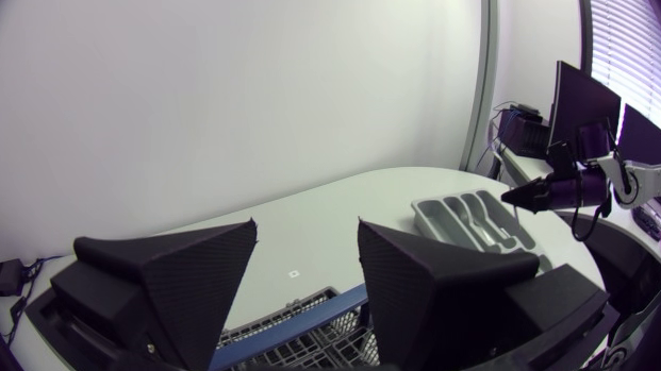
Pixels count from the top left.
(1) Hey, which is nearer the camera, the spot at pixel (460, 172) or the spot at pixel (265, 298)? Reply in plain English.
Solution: When the spot at pixel (460, 172) and the spot at pixel (265, 298) are compared by distance to the camera, the closer is the spot at pixel (265, 298).
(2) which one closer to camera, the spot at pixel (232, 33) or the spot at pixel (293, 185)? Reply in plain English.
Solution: Comparing the spot at pixel (232, 33) and the spot at pixel (293, 185), the smaller distance from the camera belongs to the spot at pixel (232, 33).
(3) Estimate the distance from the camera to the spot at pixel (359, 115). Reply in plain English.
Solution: The z-distance from the camera to the spot at pixel (359, 115) is 73.9 centimetres.
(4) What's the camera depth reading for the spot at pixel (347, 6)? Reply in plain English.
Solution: The estimated depth of the spot at pixel (347, 6) from the camera is 53.8 centimetres.
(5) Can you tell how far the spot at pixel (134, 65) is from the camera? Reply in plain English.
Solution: Along the camera's viewing axis, the spot at pixel (134, 65) is 33.5 centimetres out.
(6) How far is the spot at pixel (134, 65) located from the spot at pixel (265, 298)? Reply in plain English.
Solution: Measured in 3D, the distance from the spot at pixel (134, 65) to the spot at pixel (265, 298) is 55.1 centimetres.
